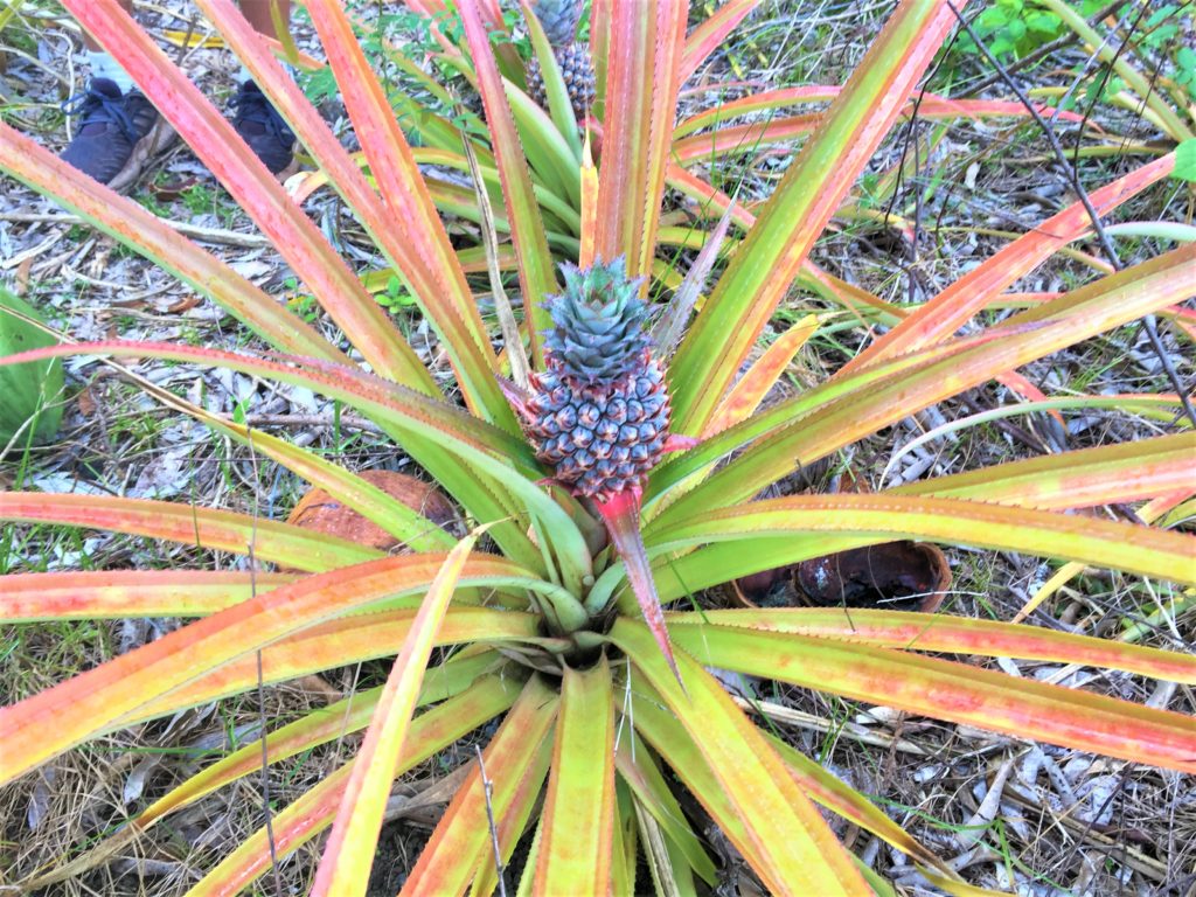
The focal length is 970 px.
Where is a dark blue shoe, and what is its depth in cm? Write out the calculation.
Position in the image: (113, 133)
Opposite edges: (105, 78), (122, 189)
Span in the image = sqrt((122 - 105)**2 + (189 - 78)**2) = 112 px
Actual span ~ 14.7 cm
Depth = focal length * actual span / span in the image = 970 * 14.7 / 112 = 127.3 cm
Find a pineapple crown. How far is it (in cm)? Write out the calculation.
Position in the image: (597, 321)
Opposite edges: (588, 382), (607, 262)
Span in the image = sqrt((607 - 588)**2 + (382 - 262)**2) = 121 px
Actual span ~ 7.6 cm
Depth = focal length * actual span / span in the image = 970 * 7.6 / 121 = 60.9 cm
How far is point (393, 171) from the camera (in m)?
0.716
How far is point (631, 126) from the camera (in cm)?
69.0
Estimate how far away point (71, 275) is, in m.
1.162
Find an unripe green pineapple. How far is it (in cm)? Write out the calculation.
Position in the image: (598, 388)
Opposite edges: (596, 263), (598, 500)
Span in the image = sqrt((598 - 596)**2 + (500 - 263)**2) = 237 px
Actual span ~ 15.3 cm
Depth = focal length * actual span / span in the image = 970 * 15.3 / 237 = 62.6 cm
